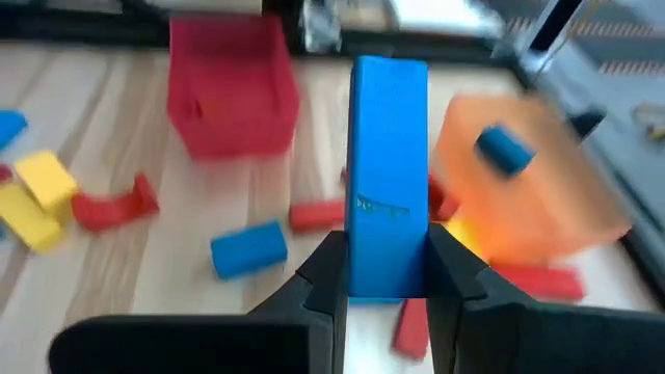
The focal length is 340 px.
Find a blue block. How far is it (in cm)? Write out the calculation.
Position in the image: (387, 157)
Edges: (386, 58), (386, 297)
Apparent span = 297 − 58 = 239 px
Physical span ≈ 7.1 cm
Distance from the camera = focal length × physical span / apparent span = 340 × 7.1 / 239 = 10.1 cm
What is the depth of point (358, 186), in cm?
9.6
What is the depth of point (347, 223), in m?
0.098
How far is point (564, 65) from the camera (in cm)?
231.6
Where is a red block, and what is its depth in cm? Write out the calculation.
Position in the image: (319, 214)
Edges: (315, 201), (318, 228)
Apparent span = √((318 − 315)² + (228 − 201)²) = 27 px
Physical span ≈ 2.7 cm
Distance from the camera = focal length × physical span / apparent span = 340 × 2.7 / 27 = 34.0 cm
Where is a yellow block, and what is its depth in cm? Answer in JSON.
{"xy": [37, 229], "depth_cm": 28.0}
